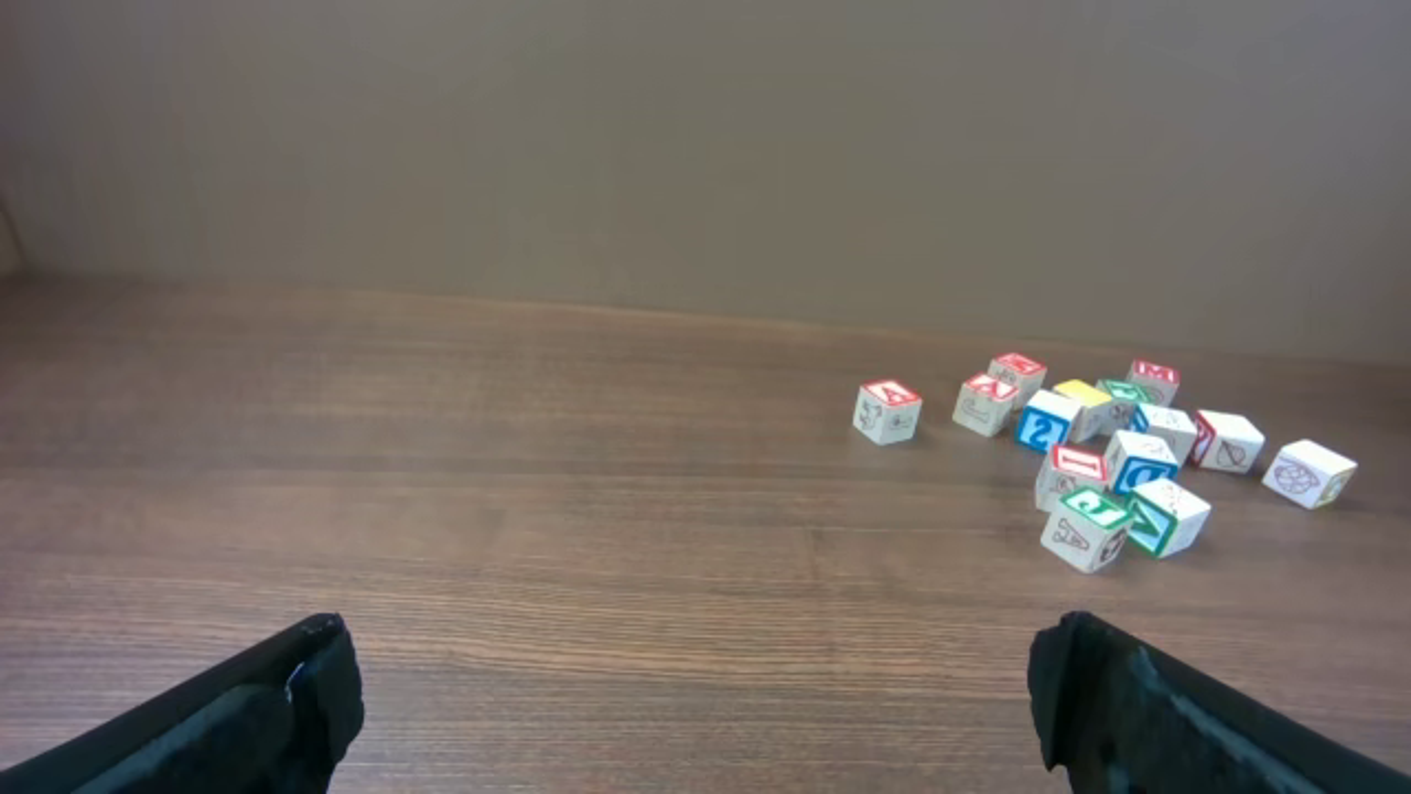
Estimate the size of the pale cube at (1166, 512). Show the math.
Physical size ≈ 3.9 cm
Endpoints: (1145, 548), (1181, 487)
Size in pixels = √((1181 − 1145)² + (548 − 487)²) = 71 px
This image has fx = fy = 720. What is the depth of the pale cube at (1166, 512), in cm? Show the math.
Distance = focal length × physical size ÷ size in pixels = 720 × 3.9 ÷ 71 = 39.5 cm
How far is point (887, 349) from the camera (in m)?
0.600
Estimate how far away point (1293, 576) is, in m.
0.388
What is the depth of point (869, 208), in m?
0.588
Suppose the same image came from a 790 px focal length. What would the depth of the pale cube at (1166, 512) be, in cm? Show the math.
Distance = focal length × physical size ÷ size in pixels = 790 × 3.9 ÷ 71 = 43.4 cm
